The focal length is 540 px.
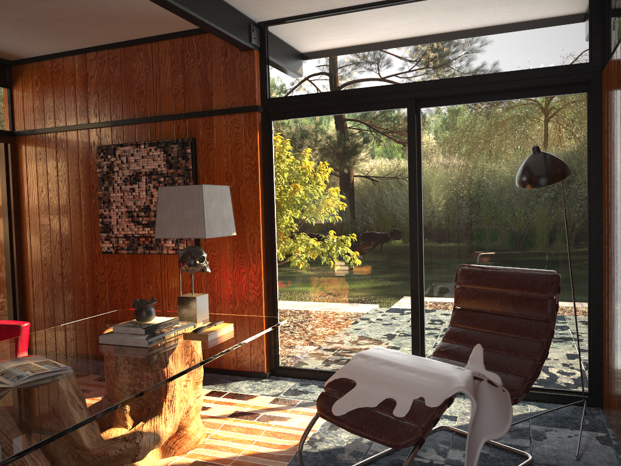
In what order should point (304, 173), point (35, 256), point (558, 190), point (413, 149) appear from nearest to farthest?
point (558, 190) → point (413, 149) → point (304, 173) → point (35, 256)

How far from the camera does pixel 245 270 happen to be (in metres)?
3.94

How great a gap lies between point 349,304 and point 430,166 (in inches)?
42.9

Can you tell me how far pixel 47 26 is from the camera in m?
3.84

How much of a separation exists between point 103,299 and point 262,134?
1.94 metres

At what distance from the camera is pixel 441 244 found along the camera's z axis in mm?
3539

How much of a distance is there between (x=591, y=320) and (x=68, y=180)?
4.04 metres

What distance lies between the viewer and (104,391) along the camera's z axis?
1.80 m

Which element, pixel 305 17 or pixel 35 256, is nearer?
pixel 305 17

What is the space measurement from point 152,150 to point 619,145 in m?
3.09

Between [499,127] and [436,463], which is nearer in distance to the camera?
[436,463]

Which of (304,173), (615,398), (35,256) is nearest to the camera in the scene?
(615,398)

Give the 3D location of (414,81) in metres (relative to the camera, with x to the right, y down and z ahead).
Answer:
(0.68, -0.99, 3.50)

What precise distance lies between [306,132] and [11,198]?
276 cm

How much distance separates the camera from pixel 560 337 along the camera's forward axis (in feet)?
10.8

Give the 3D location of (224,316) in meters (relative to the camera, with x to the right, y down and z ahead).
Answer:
(-0.49, 0.47, 3.03)

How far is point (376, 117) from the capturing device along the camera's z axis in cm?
361

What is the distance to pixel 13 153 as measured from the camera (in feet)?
15.4

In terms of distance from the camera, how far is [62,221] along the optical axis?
456 centimetres

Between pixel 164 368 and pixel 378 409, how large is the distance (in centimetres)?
85

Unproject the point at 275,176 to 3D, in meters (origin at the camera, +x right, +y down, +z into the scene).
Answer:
(-0.25, -0.41, 3.90)

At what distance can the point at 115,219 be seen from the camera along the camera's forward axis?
427 centimetres

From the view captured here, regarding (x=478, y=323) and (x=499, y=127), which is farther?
(x=499, y=127)
